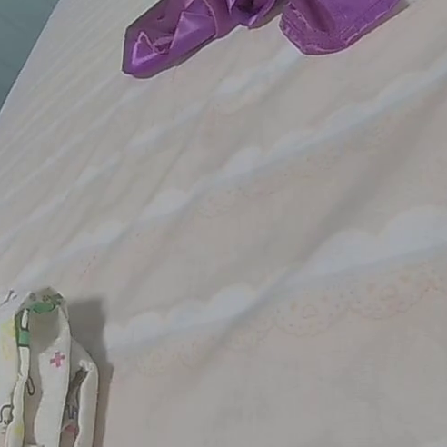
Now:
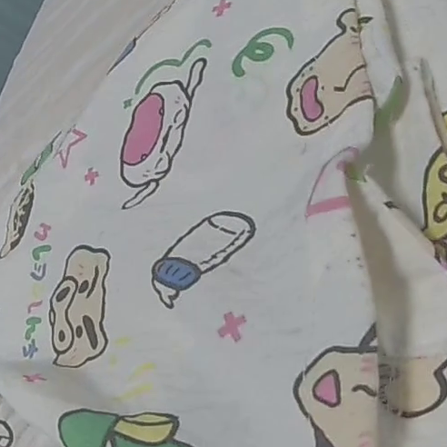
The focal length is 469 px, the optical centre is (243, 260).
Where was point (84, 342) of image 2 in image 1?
out of view
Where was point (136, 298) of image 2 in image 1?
out of view
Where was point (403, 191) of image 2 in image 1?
out of view
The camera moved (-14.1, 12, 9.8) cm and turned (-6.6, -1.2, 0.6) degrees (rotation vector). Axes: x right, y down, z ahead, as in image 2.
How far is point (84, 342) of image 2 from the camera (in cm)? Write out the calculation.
In image 1: out of view, so can't triangulate
Depth ≈ 15.2 cm
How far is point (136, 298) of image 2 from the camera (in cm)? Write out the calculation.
In image 1: out of view, so can't triangulate
Depth ≈ 14.1 cm
